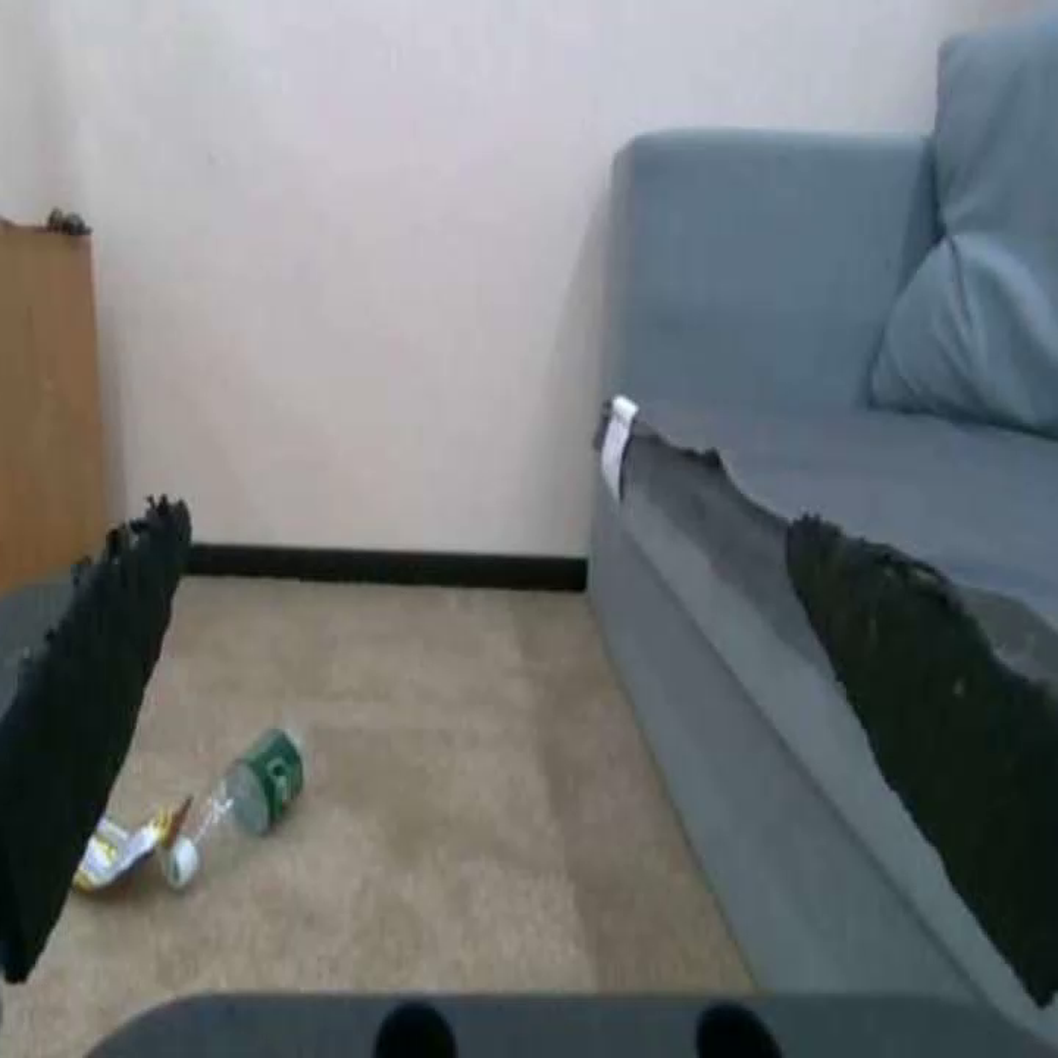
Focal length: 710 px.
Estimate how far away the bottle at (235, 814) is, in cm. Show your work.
Actual span: about 6.1 cm
Edges: (210, 795), (262, 835)
Span in the image = sqrt((262 - 210)^2 + (835 - 795)^2) = 66 px
Distance = focal length * actual span / span in the image = 710 * 6.1 / 66 = 65.6 cm
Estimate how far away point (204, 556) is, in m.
1.30
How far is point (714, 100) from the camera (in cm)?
114.5
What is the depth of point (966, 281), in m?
0.92
